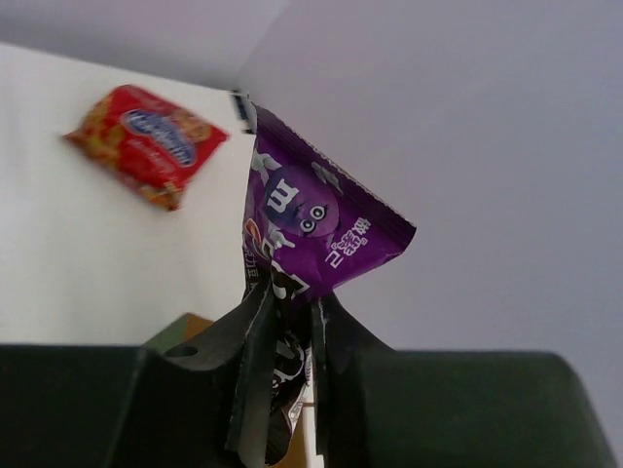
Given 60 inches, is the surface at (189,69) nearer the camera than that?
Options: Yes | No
Yes
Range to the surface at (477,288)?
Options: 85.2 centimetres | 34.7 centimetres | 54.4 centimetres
54.4 centimetres
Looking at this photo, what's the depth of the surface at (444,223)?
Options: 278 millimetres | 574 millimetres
574 millimetres
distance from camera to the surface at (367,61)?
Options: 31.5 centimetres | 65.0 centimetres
65.0 centimetres
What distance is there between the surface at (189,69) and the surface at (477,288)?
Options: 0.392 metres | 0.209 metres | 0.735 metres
0.735 metres
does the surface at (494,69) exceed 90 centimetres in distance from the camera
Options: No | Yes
No
